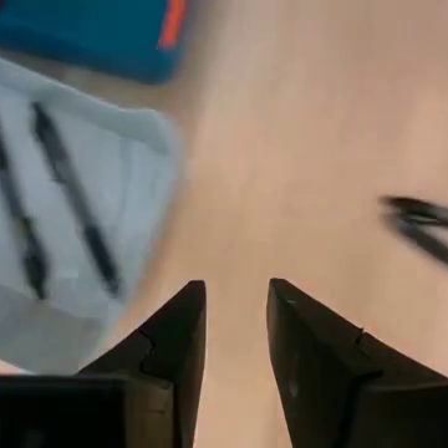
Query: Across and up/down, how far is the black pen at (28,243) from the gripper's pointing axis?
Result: 4.9 inches left, 1.7 inches down
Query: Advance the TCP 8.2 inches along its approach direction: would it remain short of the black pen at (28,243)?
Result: no
